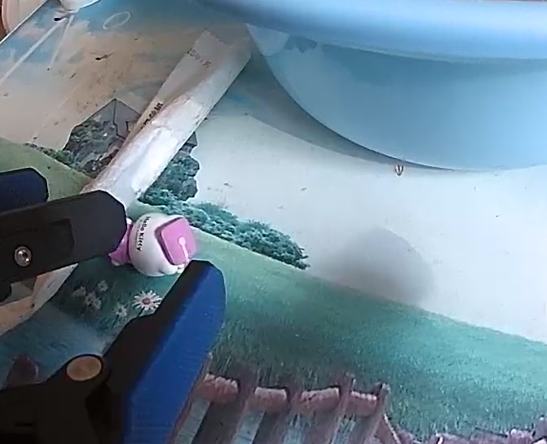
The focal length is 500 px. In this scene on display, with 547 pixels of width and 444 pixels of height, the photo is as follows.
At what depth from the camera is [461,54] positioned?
3.36 inches

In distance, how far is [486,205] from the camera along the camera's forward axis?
0.545 ft

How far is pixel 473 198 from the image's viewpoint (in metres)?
0.169

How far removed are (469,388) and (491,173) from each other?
0.274 feet

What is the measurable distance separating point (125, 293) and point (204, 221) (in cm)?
4.2

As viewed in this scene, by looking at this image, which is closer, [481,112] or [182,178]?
[481,112]

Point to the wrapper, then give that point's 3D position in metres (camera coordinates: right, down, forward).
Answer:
(177, 112), at (-0.041, -0.044, 0.203)

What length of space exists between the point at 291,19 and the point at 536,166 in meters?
0.122

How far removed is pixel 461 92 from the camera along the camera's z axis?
0.120 m

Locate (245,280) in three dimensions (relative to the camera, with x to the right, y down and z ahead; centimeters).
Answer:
(-1.0, 2.1, 17.4)

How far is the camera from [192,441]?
0.146 meters

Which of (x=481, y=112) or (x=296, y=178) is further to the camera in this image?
(x=296, y=178)

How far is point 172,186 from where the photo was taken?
20.8cm

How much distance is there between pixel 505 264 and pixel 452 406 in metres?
0.051

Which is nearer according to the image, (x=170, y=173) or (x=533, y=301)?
(x=533, y=301)

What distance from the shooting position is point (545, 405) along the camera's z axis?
0.123 metres

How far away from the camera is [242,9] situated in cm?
10.6

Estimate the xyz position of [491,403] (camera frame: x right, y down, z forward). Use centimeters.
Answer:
(6.0, 5.5, 12.9)

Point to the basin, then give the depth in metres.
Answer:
(466, 27), 0.082 metres
